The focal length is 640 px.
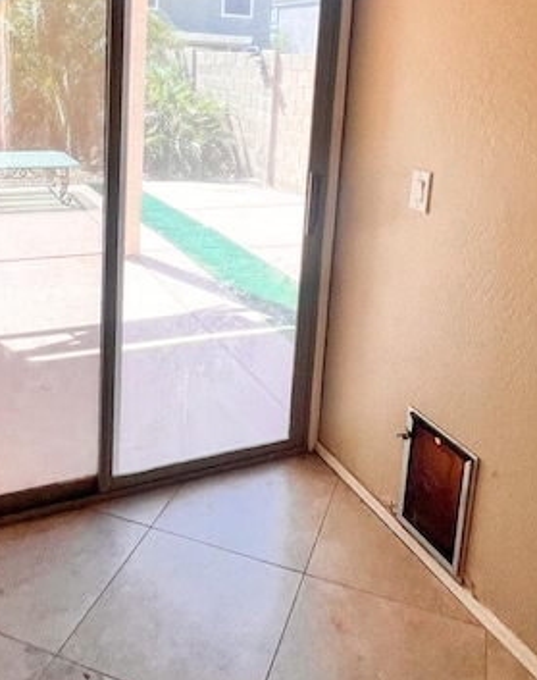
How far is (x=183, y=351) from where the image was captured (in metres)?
2.48

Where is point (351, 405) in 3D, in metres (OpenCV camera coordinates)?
(0.29, 0.20, 2.49)

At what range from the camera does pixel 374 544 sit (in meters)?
2.30

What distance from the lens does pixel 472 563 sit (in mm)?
2070

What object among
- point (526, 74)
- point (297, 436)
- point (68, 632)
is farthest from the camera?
point (297, 436)

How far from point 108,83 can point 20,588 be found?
57.7 inches

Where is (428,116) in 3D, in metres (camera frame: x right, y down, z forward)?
(0.48, -0.68, 1.87)

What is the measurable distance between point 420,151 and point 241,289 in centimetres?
88

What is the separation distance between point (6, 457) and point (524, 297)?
5.39 ft

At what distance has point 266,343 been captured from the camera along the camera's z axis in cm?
259

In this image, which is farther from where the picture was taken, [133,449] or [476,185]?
[133,449]

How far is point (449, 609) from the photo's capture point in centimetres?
209

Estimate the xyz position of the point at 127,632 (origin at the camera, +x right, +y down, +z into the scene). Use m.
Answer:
(-0.38, 0.73, 1.88)

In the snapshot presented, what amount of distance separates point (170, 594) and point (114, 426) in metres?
0.54

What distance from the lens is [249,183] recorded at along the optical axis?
2.22 meters

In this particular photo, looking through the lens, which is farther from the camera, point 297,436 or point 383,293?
point 297,436

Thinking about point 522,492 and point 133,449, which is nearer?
point 522,492

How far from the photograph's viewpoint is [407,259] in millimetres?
2070

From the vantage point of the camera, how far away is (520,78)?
1577 millimetres

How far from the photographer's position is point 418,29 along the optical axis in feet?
6.03

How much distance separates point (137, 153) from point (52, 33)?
1.47 ft

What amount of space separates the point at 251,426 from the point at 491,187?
134 centimetres

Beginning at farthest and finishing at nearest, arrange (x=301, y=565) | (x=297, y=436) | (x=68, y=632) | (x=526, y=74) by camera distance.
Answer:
(x=297, y=436), (x=301, y=565), (x=68, y=632), (x=526, y=74)
